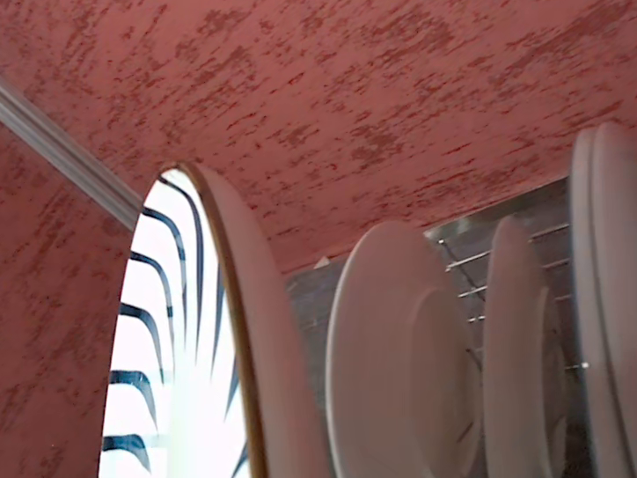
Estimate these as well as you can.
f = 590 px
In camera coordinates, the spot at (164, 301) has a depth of 17.8 centimeters.
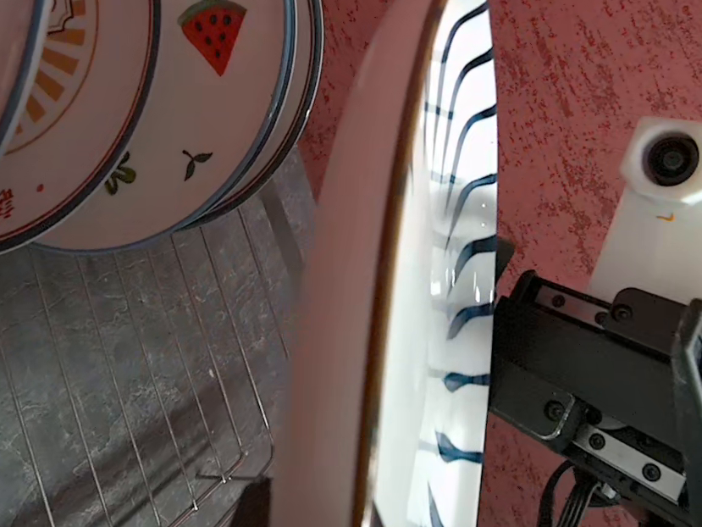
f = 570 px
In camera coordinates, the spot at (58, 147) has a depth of 22.3 centimeters.
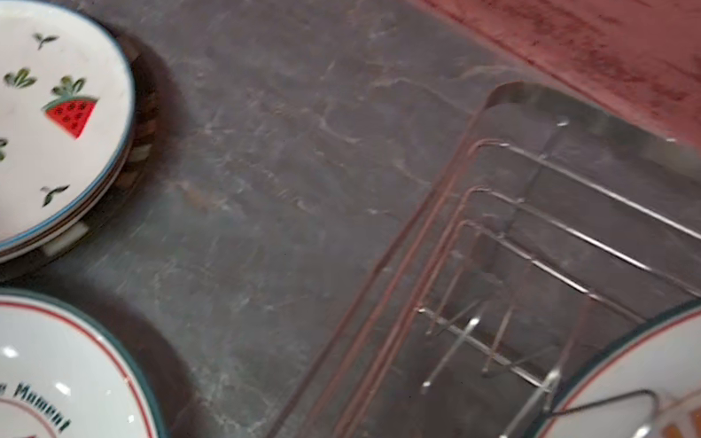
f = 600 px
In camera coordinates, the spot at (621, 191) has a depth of 42.6 centimeters.
